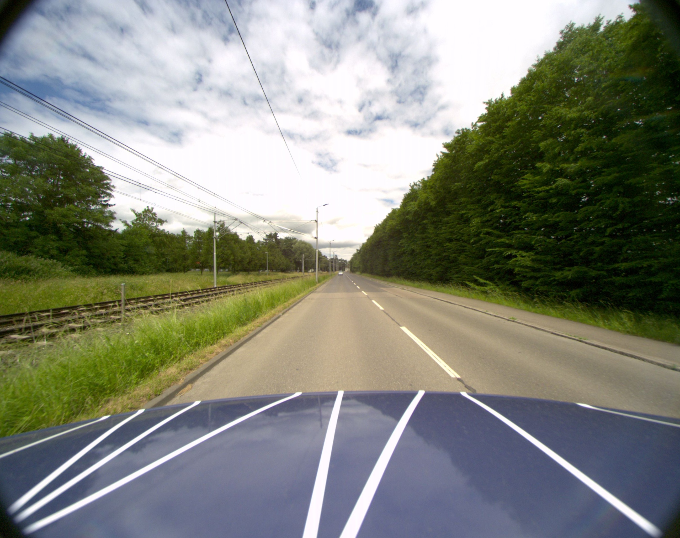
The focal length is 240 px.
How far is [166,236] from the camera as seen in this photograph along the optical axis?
155 feet

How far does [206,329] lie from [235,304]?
8.02 feet

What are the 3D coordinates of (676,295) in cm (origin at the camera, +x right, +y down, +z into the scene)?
(962, 68, 686)

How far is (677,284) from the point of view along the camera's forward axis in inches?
264

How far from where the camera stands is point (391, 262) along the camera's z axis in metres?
43.9

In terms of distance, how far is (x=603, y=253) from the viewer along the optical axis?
8.72 metres

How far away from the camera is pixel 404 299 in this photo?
1372 centimetres

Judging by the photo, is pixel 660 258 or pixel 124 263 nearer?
pixel 660 258

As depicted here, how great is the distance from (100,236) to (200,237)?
20321mm

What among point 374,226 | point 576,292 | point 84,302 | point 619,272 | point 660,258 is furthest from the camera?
point 374,226

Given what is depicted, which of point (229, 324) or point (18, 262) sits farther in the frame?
point (18, 262)

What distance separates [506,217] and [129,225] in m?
55.1

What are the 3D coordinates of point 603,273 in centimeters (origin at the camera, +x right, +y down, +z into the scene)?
(1025, 8, 934)

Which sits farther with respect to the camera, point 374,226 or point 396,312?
point 374,226

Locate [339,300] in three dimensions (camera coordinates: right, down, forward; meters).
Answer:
(-0.12, 1.60, 13.34)

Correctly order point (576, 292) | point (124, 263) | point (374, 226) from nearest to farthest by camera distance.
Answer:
point (576, 292), point (124, 263), point (374, 226)

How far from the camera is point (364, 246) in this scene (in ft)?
260

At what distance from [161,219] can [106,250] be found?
66.5 ft

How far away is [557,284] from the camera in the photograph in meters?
10.1

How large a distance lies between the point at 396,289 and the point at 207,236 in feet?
117

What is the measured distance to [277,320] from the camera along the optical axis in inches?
322

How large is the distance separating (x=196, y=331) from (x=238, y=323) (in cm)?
169

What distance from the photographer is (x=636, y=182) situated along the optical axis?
739 cm
